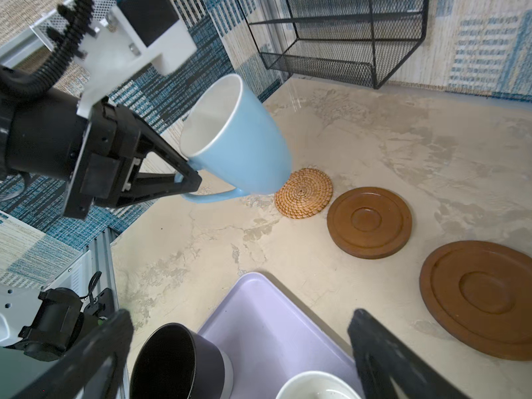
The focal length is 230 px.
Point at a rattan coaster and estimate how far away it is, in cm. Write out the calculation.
Position in the image: (304, 193)
Edge pixels: (286, 216), (324, 172)
Size in the image = sqrt((324 - 286)^2 + (216 - 172)^2) = 58 px
Real size ≈ 10.7 cm
Depth = focal length * real size / size in the image = 230 * 10.7 / 58 = 42.4 cm
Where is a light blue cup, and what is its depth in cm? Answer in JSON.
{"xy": [236, 138], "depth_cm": 18.9}
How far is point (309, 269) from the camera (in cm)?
33.7
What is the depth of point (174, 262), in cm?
47.0
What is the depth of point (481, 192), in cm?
29.2
